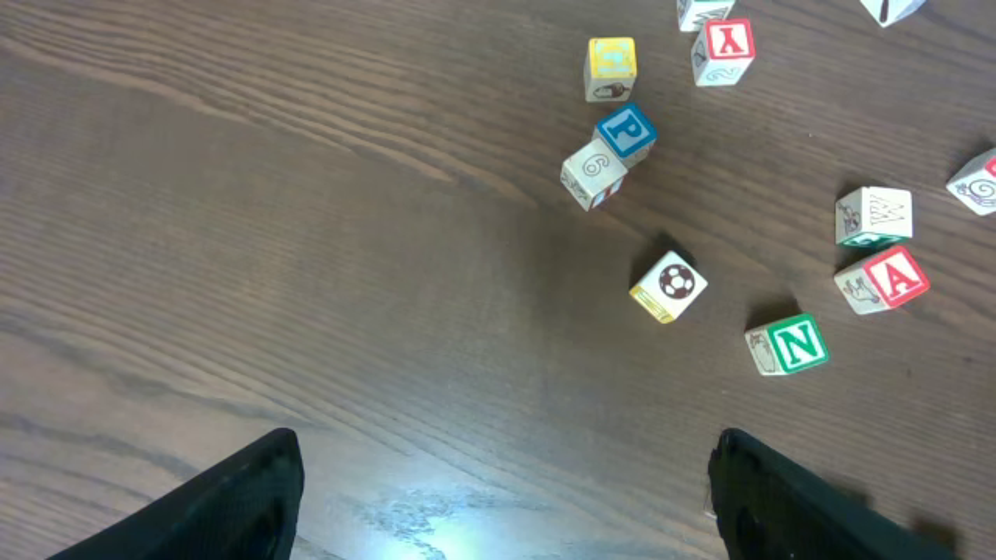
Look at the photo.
**The gripper should point straight at the blue-lettered cube near (627, 131). How far must it move in each in-plane direction? (in cm) No need to be exact. Return JSON. Positive means right and up.**
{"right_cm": 8, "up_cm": 2}

**Along the approach direction, how far is the yellow-topped cube near (610, 63) past the fingertips? (in cm) No need to be exact. Return JSON.**
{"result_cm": 29}

**Teleop check — nudging the hand 51 centimetres forward, would it still be short of the blue-lettered cube near (627, 131)? Return JSON.**
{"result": false}

**Sideways adjustment for the yellow-topped cube near (610, 63)? (in cm) No need to be exact. Return JSON. Positive means right.**
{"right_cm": 7}

**Up or down, in the image from the gripper's camera, to point the fingers at the yellow-topped cube near (610, 63)? Return JSON.**
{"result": "up"}

